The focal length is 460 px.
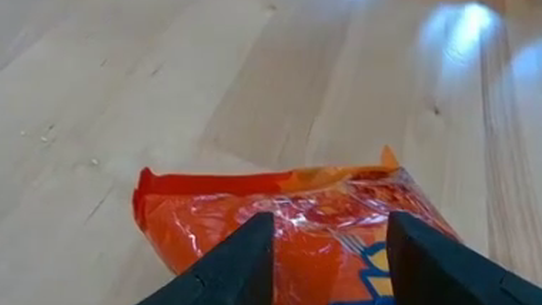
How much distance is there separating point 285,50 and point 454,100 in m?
0.109

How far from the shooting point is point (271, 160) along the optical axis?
217 mm

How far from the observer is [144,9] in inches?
10.59

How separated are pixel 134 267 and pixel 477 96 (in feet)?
0.762

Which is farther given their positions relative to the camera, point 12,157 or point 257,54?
point 257,54

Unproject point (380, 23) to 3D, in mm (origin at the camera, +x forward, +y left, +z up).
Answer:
(321, -77, 91)

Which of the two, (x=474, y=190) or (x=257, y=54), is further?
(x=257, y=54)

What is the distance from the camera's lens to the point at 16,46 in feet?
0.743

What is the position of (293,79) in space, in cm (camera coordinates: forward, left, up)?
(25.9, -1.3, 4.1)

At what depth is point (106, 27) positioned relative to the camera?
0.822ft

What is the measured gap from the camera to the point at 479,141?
26.2cm

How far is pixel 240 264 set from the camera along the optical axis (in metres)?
0.076

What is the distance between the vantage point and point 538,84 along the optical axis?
1.044 feet

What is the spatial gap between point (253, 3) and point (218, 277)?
255 mm

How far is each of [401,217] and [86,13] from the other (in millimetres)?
220

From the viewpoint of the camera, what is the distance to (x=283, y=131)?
9.08 inches

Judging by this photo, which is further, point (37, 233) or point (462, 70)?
point (462, 70)

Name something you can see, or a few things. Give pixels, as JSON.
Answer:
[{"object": "red-orange Maruchan packet", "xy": [240, 201]}]
